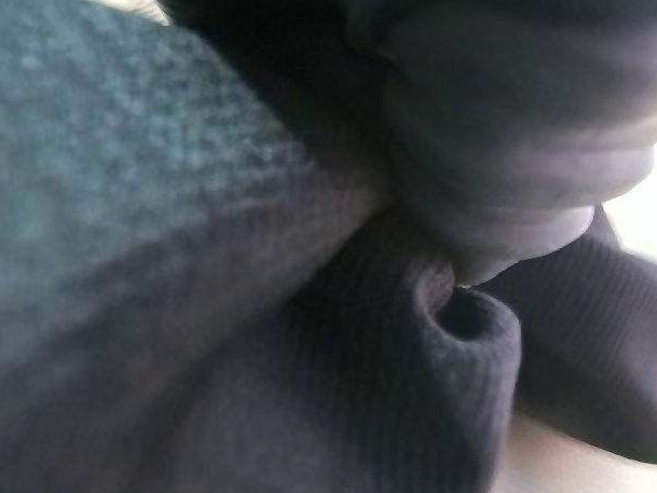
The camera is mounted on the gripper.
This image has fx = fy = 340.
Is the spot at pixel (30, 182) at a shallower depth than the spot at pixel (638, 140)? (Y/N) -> Y
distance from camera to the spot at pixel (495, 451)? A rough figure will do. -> About 0.06 m
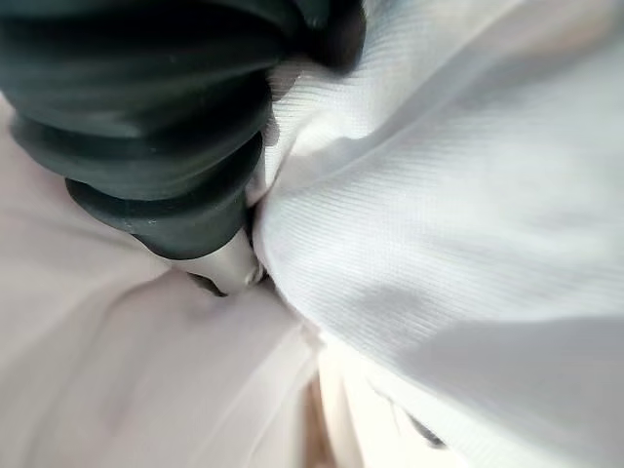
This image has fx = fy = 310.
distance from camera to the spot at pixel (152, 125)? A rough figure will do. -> About 0.06 m
